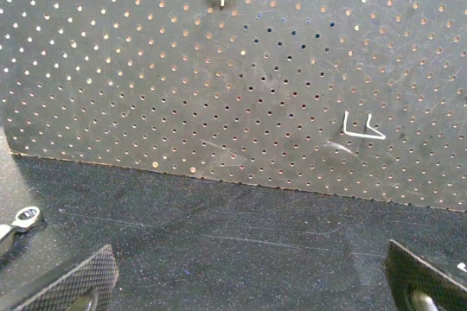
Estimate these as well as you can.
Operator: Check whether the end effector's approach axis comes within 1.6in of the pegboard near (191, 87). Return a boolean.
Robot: False
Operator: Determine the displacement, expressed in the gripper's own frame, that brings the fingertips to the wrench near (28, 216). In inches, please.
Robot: 9.6in left, 4.7in down, 6.1in forward.
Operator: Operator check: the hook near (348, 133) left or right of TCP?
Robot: Right.
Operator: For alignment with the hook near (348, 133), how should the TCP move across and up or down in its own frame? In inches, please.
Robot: 4.4in right, 2.1in down.
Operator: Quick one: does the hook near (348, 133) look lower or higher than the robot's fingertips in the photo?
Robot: Higher.
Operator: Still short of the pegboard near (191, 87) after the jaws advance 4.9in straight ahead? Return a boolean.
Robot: True
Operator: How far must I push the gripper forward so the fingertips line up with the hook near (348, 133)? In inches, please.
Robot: 9.9in.
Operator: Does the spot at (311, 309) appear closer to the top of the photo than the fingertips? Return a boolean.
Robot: False.
